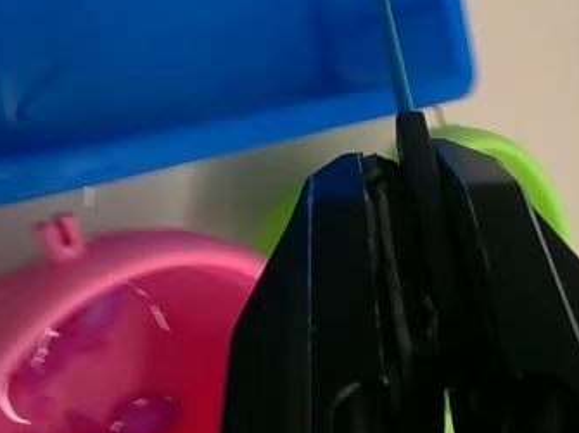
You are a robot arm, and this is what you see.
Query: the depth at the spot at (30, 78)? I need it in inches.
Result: Close to 8.6 in.
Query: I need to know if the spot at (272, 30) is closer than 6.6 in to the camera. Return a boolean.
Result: false
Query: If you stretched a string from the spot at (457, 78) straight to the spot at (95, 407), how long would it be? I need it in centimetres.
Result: It comes to 17.3 cm.
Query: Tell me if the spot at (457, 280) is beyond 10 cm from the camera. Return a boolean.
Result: false
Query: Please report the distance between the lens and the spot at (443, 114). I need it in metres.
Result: The spot at (443, 114) sits about 0.329 m away.
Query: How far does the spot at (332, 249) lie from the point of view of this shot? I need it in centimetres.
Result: The depth is 6.7 cm.
